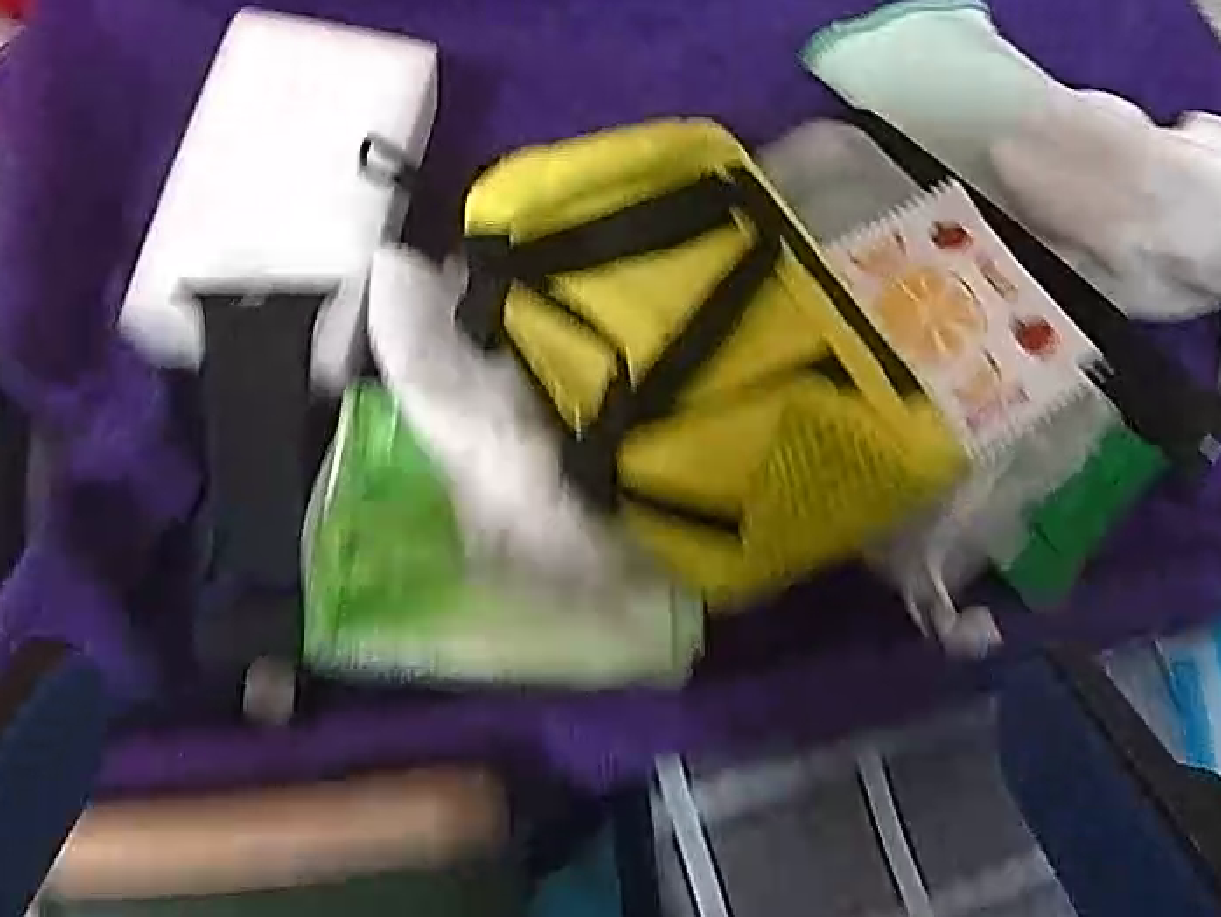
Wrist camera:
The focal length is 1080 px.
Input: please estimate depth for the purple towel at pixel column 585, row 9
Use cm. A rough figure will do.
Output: That's 29 cm.
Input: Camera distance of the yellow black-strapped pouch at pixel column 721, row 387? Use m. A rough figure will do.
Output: Roughly 0.20 m from the viewpoint.
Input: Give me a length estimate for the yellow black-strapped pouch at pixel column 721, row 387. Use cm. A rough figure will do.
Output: Somewhere around 10 cm.
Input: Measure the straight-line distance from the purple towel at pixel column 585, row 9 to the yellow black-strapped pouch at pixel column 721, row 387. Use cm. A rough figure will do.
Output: Approximately 14 cm.
